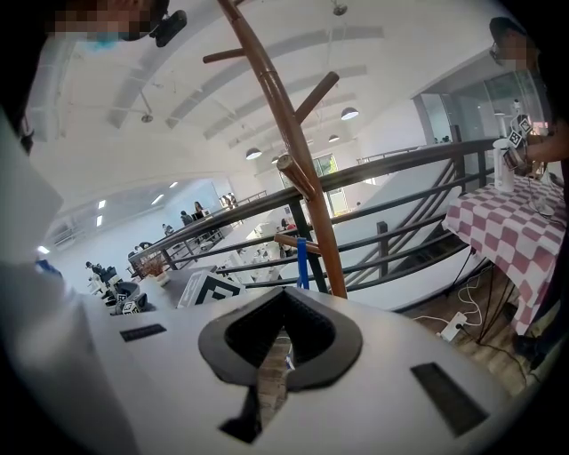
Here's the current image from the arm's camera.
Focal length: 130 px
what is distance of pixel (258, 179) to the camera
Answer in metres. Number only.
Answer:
6.10
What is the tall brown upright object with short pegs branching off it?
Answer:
A wooden coat rack
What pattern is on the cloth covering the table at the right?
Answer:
It has a checkered pattern of dark reddish and white squares.
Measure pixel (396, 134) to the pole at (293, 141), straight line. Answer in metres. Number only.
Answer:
4.75
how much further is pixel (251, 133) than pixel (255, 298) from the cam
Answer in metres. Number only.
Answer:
4.32
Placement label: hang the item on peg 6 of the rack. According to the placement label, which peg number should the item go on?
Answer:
Peg 6
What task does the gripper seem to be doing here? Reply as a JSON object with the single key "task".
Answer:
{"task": "working at a wooden rack with branching pegs, possibly hanging or removing an item"}
